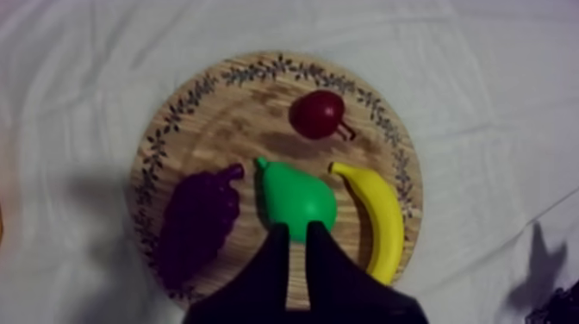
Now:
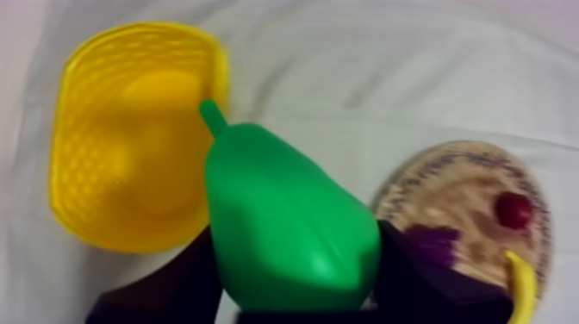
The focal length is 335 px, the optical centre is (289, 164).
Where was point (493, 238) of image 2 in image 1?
[305, 157]
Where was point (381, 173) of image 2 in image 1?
[133, 133]
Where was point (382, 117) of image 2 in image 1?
[123, 76]
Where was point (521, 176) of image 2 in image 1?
[318, 72]
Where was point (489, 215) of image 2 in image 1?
[289, 131]
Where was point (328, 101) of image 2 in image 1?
[70, 85]
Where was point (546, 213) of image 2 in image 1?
[381, 102]
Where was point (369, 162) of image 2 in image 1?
[118, 127]
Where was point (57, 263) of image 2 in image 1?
out of view
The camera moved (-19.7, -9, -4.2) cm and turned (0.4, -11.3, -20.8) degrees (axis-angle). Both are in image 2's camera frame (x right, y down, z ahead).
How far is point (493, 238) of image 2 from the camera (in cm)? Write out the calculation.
Match in image 1: (305, 157)
Lens distortion: too large to triangulate
Estimated depth: about 40.2 cm
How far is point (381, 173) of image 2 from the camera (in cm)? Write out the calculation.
Match in image 1: (133, 133)
Lens distortion: too large to triangulate
Estimated depth: about 41.0 cm
